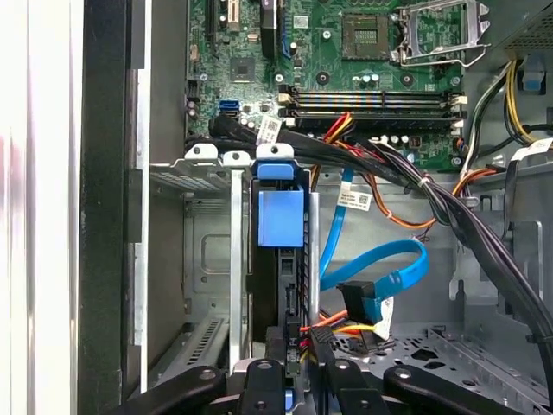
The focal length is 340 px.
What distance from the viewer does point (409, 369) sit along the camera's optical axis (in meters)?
0.111

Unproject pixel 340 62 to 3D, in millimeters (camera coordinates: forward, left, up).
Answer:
(305, -59, 133)

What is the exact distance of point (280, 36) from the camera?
0.269 meters

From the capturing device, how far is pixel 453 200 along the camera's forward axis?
9.22 inches

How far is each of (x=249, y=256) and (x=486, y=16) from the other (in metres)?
0.284

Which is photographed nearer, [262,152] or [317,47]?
[262,152]

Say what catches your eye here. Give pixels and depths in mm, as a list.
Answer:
- black plug [294, 332]: 156 mm
- disk [281, 220]: 161 mm

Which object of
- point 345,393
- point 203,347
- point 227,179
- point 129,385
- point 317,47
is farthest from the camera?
point 317,47

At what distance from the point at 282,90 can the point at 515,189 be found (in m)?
0.189

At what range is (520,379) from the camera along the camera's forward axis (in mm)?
227

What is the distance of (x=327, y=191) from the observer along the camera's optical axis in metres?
0.312

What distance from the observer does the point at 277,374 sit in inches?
4.18

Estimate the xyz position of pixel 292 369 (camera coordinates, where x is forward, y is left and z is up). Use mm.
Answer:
(153, -8, -71)

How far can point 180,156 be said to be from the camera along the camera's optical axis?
0.276 meters

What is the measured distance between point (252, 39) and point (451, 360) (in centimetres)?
31.0

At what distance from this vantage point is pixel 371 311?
170 millimetres

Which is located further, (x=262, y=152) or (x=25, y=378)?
(x=25, y=378)

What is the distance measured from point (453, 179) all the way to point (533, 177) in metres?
0.092
